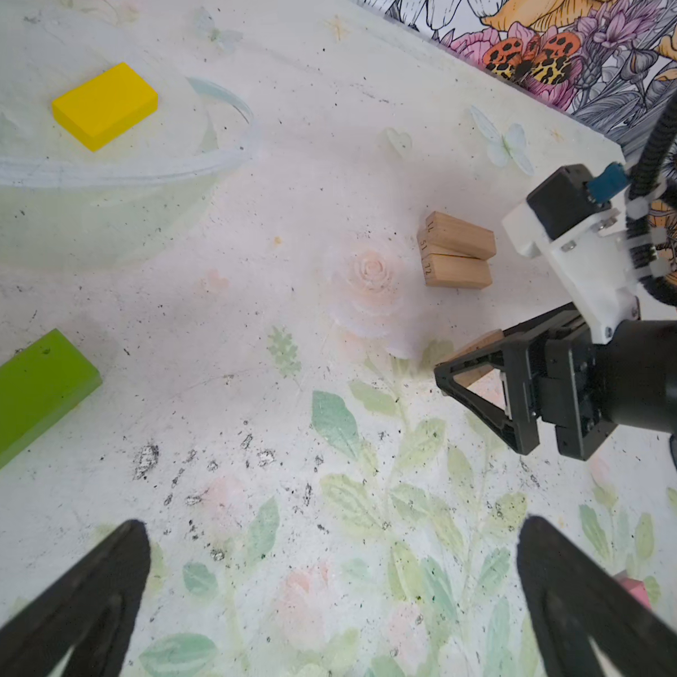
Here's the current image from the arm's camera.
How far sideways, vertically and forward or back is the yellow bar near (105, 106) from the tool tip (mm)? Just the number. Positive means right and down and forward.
[-149, -96, 227]
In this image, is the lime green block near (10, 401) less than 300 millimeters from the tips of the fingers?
Yes.
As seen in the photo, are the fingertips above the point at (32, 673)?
Yes.
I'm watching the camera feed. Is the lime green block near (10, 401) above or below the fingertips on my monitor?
Above.
